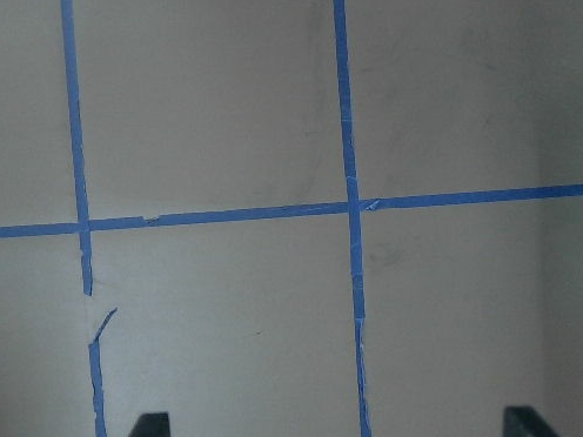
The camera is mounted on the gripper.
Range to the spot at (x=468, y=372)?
I'd say 497 millimeters.
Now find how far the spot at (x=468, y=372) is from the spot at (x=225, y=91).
Around 340 millimeters.
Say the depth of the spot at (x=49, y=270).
About 503 millimeters.
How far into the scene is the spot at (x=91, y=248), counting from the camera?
It's 501 millimeters away.
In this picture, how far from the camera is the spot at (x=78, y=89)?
494 millimeters, roughly.
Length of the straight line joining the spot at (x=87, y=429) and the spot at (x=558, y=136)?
The distance is about 510 millimeters.
